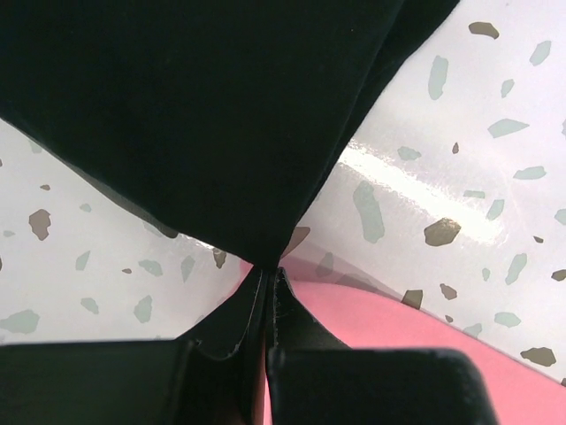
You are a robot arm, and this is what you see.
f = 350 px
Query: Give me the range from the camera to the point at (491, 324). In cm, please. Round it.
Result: Roughly 18 cm.
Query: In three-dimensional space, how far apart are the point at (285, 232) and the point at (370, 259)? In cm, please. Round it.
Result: The distance is about 5 cm.
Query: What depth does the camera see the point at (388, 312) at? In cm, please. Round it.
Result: Approximately 18 cm.
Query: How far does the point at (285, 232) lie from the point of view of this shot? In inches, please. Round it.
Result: 6 in from the camera.
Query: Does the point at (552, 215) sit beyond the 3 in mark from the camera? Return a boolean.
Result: True
